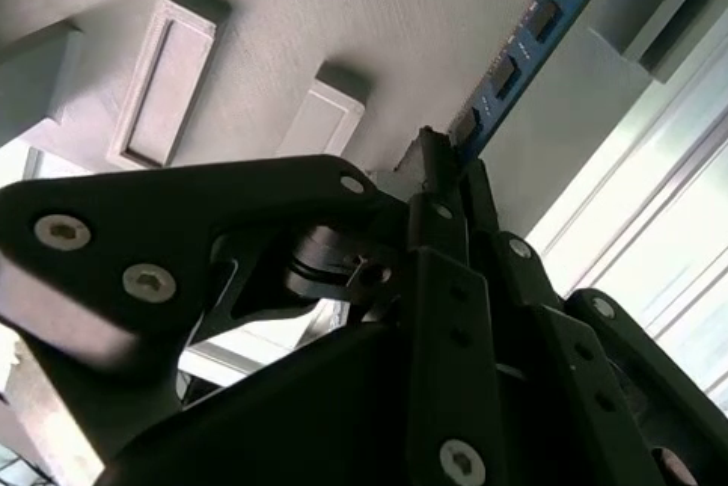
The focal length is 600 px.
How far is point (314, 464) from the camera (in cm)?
6.4
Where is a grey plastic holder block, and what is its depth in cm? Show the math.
Pixel: (187, 18)
Opposite edges: (134, 70), (197, 93)
Size in pixels = sqrt((197 - 134)^2 + (93 - 70)^2) = 67 px
True size: about 1.9 cm
Distance = focal length * true size / size in pixels = 600 * 1.9 / 67 = 17.0 cm
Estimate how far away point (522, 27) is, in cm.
14.8
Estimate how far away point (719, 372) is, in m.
0.248
